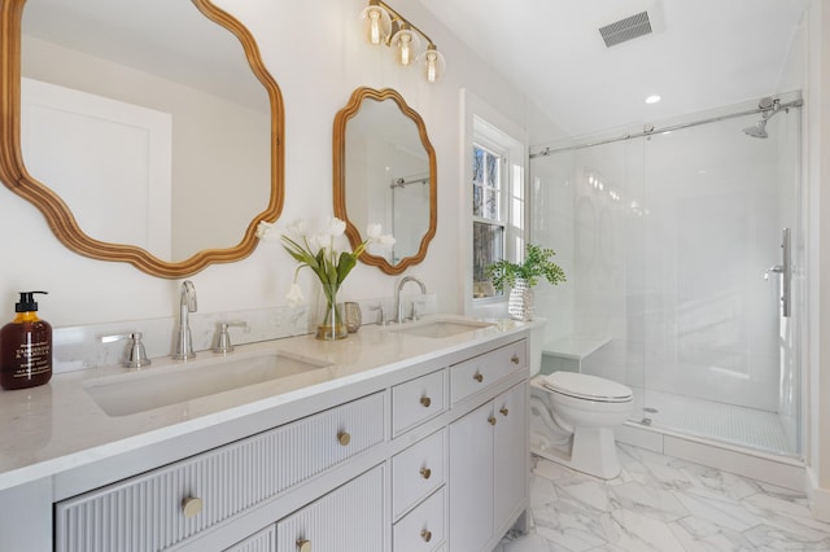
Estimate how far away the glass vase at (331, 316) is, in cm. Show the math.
Edges: (335, 296), (335, 340)
True size ≈ 14.7 cm
Size in the image = 340 - 296 = 44 px
Focal length ≈ 380 px
Depth = focal length * true size / size in the image = 380 * 14.7 / 44 = 127.0 cm
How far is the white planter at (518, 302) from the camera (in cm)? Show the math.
Edges: (522, 278), (518, 320)
True size ≈ 26.7 cm
Size in the image = sqrt((522 - 518)^2 + (320 - 278)^2) = 42 px
Depth = focal length * true size / size in the image = 380 * 26.7 / 42 = 241.6 cm
